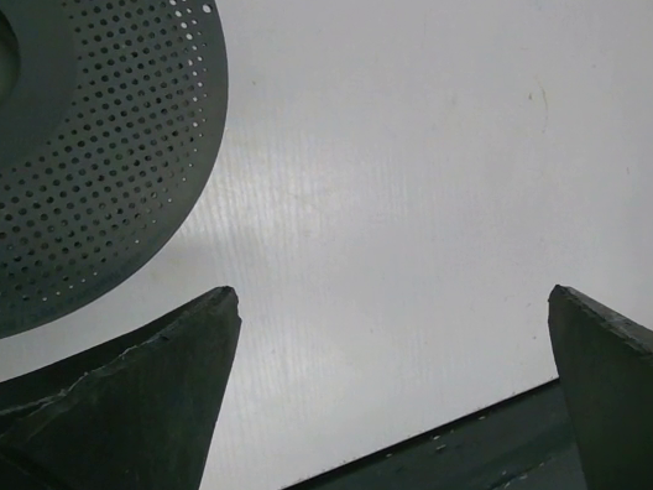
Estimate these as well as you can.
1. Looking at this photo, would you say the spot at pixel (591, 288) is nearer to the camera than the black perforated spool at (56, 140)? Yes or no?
no
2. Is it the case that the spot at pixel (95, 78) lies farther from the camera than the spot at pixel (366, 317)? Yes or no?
no
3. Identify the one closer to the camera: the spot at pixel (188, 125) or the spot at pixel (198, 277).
the spot at pixel (188, 125)
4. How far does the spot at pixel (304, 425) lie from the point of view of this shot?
13.0 inches
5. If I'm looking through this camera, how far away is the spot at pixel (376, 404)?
13.8 inches
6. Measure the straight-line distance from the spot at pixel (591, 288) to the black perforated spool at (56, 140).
16.1 inches
